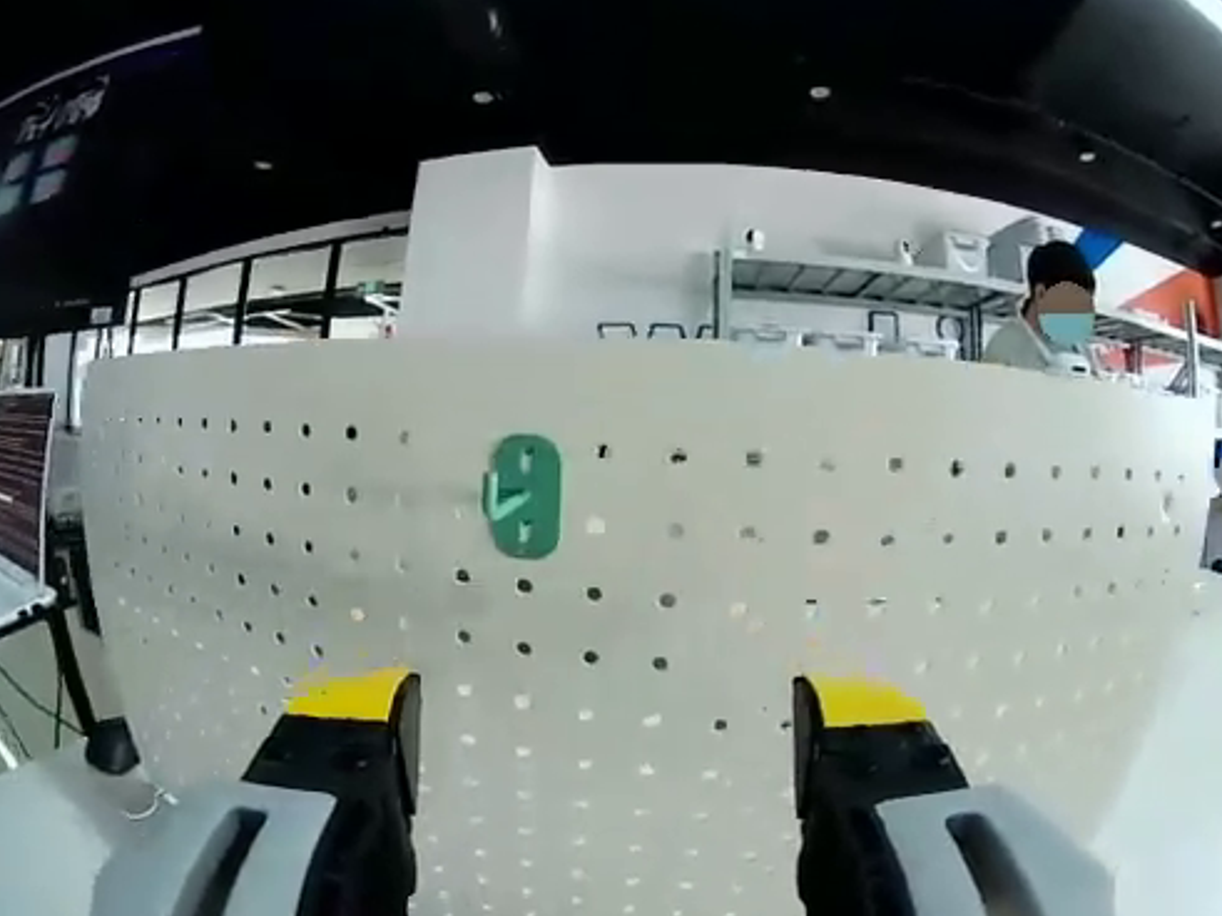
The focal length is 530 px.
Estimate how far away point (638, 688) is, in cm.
17.9
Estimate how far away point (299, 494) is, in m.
0.203
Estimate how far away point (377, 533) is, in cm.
19.6
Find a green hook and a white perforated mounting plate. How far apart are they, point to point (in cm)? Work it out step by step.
Green hook: at (523, 496), depth ~ 18.2 cm
White perforated mounting plate: at (966, 643), depth ~ 15.6 cm
Difference across the image ~ 18.0 cm
Depth difference = 18.2 - 15.6 = 2.6 cm
Distance = sqrt(difference across the image**2 + depth difference**2) = sqrt(18.0**2 + 2.6**2) = 18.2 cm
